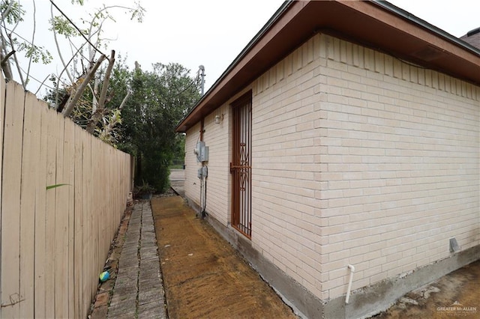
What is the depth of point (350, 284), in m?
2.05
